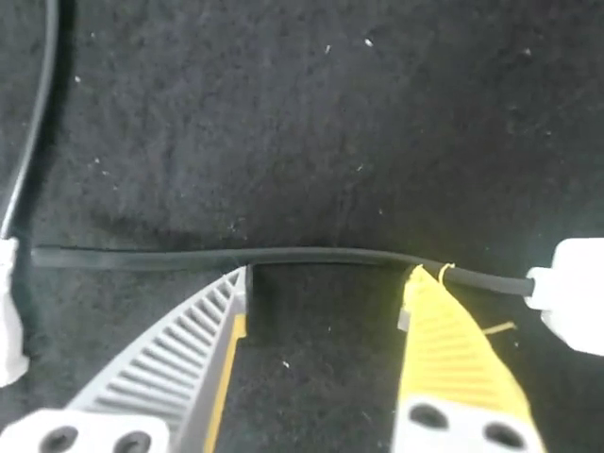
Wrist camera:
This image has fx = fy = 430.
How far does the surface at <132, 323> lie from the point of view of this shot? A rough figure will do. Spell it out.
Twelve centimetres.
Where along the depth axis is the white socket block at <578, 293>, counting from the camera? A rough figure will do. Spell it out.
Eleven centimetres.
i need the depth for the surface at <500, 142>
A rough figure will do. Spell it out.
Twelve centimetres.
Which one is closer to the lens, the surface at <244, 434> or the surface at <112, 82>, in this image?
The surface at <112, 82>.
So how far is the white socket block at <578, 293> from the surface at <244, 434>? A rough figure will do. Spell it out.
Ten centimetres.
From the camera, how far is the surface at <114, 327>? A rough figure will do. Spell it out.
Twelve centimetres.
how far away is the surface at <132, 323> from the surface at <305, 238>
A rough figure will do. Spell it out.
Five centimetres.
